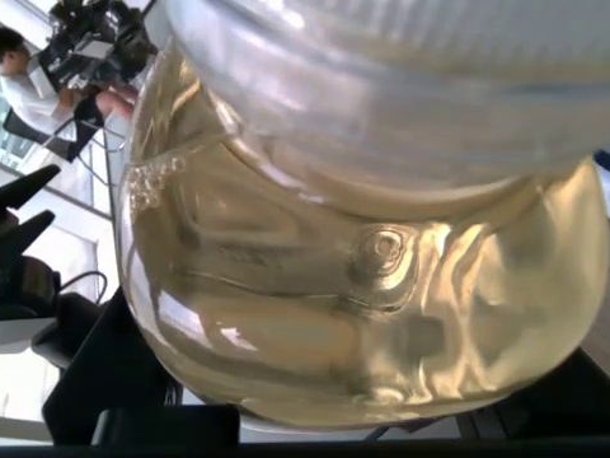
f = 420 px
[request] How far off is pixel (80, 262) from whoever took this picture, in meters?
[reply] ~2.804 m
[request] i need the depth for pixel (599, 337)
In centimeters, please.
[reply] ~36.1 cm
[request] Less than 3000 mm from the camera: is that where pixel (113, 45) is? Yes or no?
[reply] Yes
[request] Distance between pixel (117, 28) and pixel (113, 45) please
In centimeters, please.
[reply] ~6.3 cm
